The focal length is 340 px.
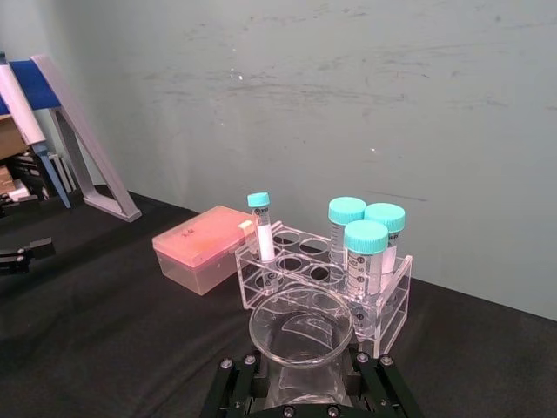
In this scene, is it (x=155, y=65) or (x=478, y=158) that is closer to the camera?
(x=478, y=158)

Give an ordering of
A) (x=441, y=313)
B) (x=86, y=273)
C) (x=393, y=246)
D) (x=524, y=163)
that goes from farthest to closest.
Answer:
(x=524, y=163)
(x=86, y=273)
(x=441, y=313)
(x=393, y=246)

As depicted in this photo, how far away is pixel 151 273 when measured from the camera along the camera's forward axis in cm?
45.6

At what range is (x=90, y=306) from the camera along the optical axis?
1.324ft

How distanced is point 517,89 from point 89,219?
73.1cm

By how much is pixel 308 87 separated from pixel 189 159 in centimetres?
47.5

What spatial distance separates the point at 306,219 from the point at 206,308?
0.49 m

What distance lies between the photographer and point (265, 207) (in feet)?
1.12

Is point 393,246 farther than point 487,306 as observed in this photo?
No

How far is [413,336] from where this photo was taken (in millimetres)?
324

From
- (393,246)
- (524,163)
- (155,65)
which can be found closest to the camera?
(393,246)

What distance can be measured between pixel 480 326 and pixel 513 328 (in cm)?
2.8

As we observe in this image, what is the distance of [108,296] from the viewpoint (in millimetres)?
419

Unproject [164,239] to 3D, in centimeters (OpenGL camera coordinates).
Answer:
(-14.1, -3.7, -42.6)

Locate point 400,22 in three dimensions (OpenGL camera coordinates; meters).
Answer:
(0.198, 0.303, -0.549)

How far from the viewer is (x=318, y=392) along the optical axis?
132 mm

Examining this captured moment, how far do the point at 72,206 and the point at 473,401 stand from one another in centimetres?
71.0

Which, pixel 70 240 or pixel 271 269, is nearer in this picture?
pixel 271 269

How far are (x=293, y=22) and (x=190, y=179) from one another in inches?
22.64

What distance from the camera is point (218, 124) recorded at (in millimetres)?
892

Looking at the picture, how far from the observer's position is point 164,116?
101.3 centimetres

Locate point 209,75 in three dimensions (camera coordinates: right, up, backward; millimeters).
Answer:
(-169, 331, -840)

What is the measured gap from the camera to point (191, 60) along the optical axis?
2.806 ft
